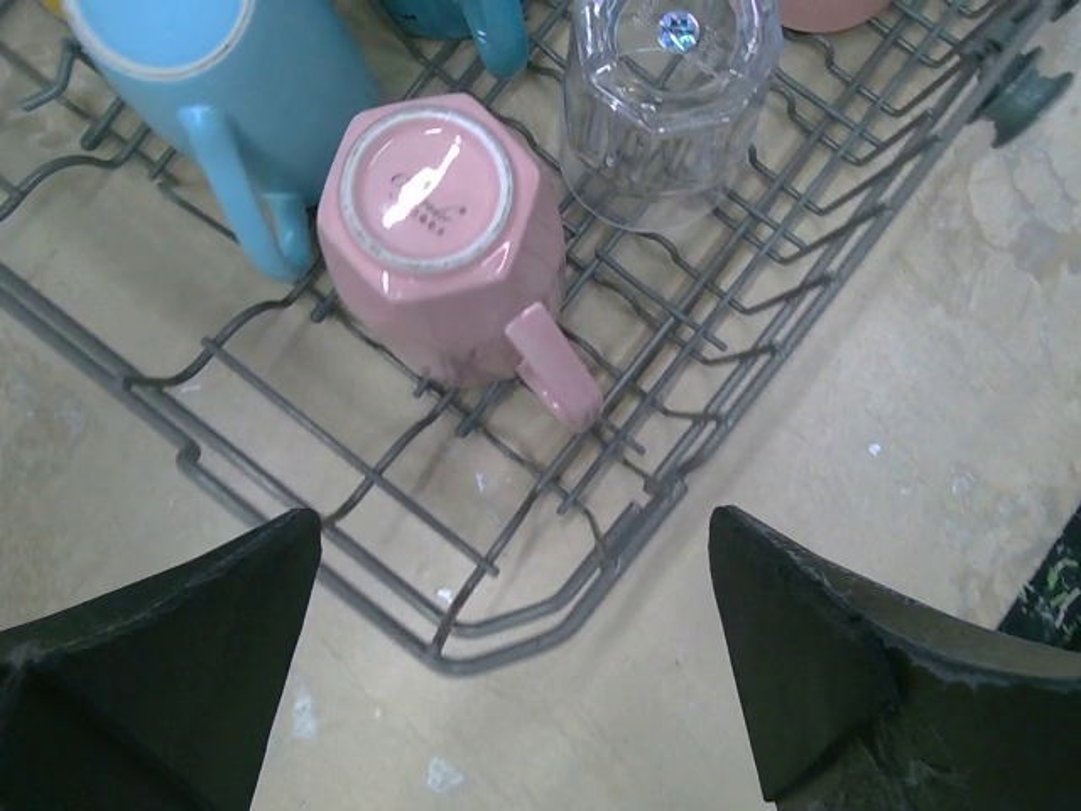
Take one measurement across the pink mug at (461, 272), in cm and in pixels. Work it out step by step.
Physical size: about 6.9 cm
Edges: (344, 300), (564, 249)
Size in the image = sqrt((564 - 344)^2 + (300 - 249)^2) = 226 px
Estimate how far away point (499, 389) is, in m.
0.298
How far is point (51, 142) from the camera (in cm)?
29.8
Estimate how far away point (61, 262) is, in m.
0.300
